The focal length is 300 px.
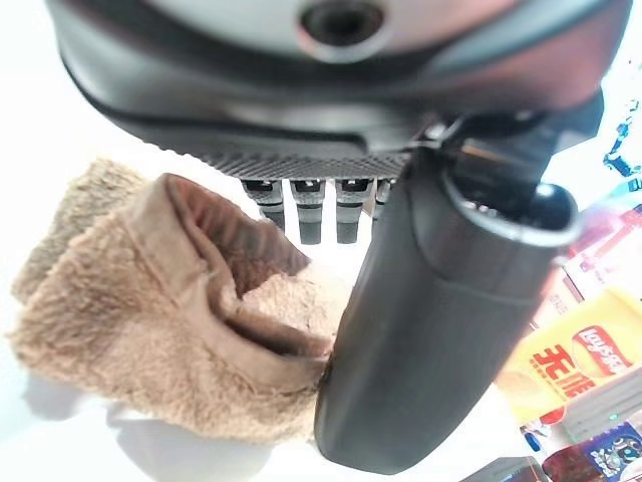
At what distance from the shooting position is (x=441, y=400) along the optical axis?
0.068 m

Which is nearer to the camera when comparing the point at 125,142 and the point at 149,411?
the point at 149,411

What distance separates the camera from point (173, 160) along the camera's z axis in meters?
0.211

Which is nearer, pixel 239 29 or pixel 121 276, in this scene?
pixel 239 29

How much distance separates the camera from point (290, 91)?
50mm

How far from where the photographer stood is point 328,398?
0.082 metres

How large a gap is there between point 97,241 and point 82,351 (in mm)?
36

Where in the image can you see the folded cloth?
(162, 321)

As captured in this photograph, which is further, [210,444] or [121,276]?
[210,444]

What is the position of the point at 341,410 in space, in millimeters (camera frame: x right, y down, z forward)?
(1, 40, 79)

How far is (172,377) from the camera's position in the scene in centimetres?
9.8

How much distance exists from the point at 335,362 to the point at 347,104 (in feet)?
0.197

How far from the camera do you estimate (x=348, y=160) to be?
7.0 centimetres

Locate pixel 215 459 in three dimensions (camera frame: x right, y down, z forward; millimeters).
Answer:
(-55, 92, 139)

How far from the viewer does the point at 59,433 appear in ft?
0.354

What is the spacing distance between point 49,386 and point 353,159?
0.459ft

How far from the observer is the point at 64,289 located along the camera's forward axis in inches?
3.84
